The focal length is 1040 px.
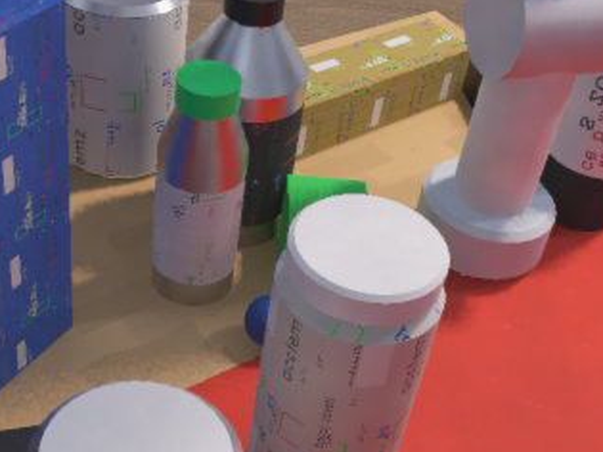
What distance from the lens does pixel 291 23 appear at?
232.5 cm

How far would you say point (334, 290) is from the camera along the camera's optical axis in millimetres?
349

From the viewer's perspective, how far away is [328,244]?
0.36m

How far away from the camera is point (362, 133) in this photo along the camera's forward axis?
676mm

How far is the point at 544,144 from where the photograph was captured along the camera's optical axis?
54.7cm

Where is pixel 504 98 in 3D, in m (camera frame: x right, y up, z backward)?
(0.103, 0.064, -0.530)

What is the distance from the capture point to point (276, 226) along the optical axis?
0.58m

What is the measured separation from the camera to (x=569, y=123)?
599 mm

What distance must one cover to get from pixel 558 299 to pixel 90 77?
0.28 meters

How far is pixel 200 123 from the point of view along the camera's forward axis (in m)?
0.47

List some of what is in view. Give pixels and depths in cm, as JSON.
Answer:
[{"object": "can", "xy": [119, 56], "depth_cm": 55.3}]

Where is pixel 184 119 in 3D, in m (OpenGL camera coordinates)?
(-0.053, 0.048, -0.477)
